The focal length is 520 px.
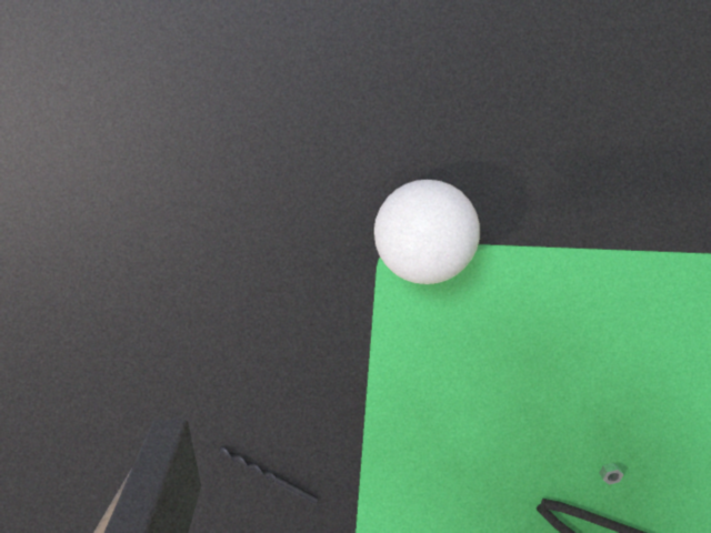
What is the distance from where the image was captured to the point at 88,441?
266mm

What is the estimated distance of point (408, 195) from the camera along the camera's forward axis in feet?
0.613

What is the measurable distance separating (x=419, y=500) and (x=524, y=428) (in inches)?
2.86

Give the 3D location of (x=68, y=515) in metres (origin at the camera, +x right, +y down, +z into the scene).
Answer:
(-0.159, 0.138, 0.289)

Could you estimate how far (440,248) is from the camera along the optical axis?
182 millimetres

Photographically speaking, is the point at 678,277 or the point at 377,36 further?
the point at 678,277

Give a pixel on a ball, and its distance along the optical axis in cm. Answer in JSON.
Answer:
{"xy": [427, 231], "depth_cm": 18.1}

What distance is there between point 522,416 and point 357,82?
183mm

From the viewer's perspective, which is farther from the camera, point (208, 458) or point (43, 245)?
point (208, 458)

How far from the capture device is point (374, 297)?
23.5cm

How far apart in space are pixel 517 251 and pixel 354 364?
0.301 feet

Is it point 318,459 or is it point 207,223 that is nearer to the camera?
point 207,223

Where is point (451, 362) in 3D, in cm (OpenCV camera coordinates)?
(4.6, 4.6, 25.1)

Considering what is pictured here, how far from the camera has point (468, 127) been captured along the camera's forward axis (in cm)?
20.4

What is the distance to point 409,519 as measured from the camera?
11.67 inches

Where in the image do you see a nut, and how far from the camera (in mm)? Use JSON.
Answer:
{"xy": [611, 473], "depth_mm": 278}

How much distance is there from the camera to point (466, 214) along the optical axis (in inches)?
7.30

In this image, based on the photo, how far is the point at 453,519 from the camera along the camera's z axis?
11.71 inches

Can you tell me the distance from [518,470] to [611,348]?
86 mm
